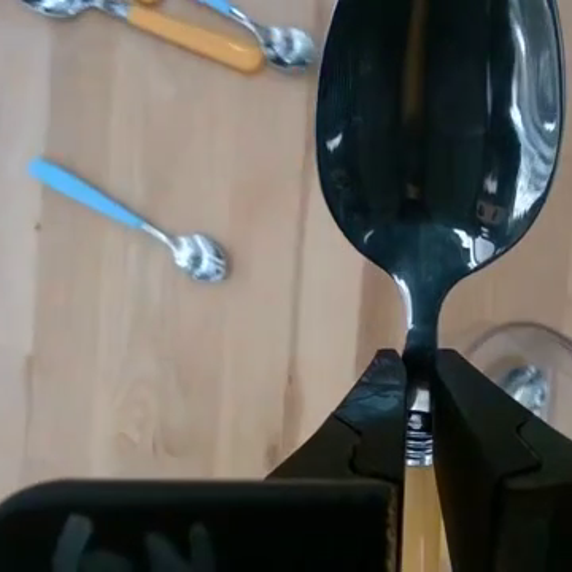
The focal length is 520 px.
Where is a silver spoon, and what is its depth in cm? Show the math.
Location: (199, 255)
Endpoints: (46, 160), (226, 273)
Apparent size = √((226 − 46)² + (273 − 160)²) = 213 px
Real size ≈ 15.1 cm
Distance from the camera = focal length × real size ÷ apparent size = 520 × 15.1 ÷ 213 = 36.9 cm
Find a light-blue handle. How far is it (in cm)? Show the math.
Location: (46, 172)
Endpoints: (30, 163), (143, 225)
Apparent size = √((143 − 30)² + (225 − 163)²) = 129 px
Real size ≈ 9.1 cm
Distance from the camera = focal length × real size ÷ apparent size = 520 × 9.1 ÷ 129 = 36.7 cm
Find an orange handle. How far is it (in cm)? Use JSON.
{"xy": [216, 46], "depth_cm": 35.2}
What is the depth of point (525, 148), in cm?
9.6
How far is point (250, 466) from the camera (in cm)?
36.8
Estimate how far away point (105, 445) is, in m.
0.372
